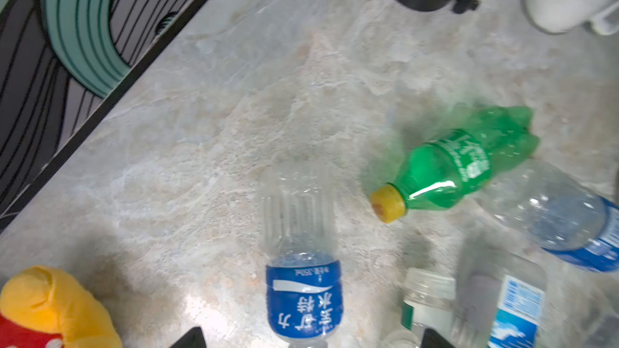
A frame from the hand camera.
**A bar sliding in from the left side of the image would reach which one last, the blue-labelled bottle at 295,190 or the green plastic bottle at 451,165?**
The green plastic bottle

**A pointer held at the green plastic bottle at 451,165 should indicate the blue-labelled bottle at 295,190. Which way in the image does it aim horizontally, right or left?**
Left

